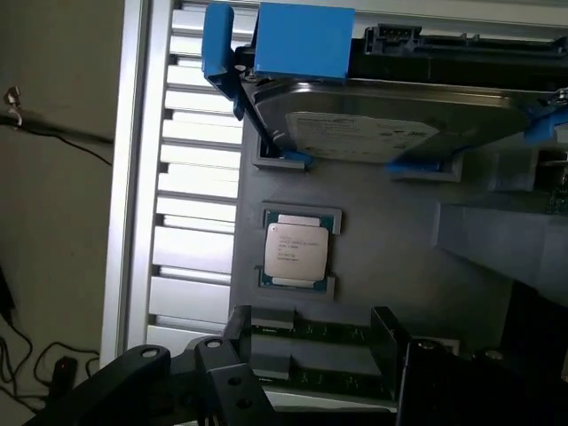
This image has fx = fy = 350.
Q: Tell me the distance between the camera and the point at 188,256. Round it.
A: about 27 centimeters
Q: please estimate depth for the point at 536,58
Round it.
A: about 10 centimeters
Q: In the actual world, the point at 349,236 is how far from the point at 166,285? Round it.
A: about 15 centimeters
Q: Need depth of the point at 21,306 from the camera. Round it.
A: about 119 centimeters
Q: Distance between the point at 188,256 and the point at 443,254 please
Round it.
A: about 19 centimeters
